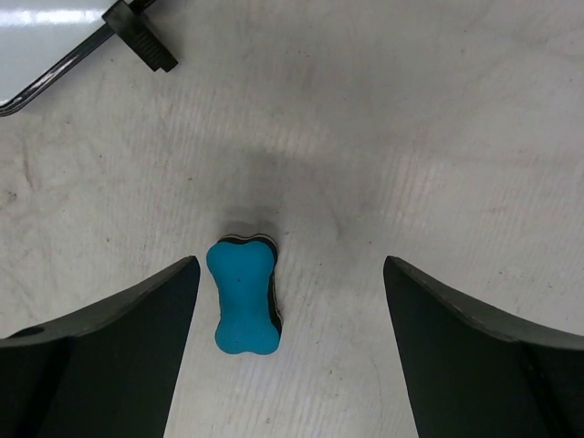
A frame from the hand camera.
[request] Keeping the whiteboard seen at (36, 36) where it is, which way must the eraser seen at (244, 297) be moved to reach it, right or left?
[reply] Left.
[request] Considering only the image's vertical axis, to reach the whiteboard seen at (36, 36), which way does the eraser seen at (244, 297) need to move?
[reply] Up.
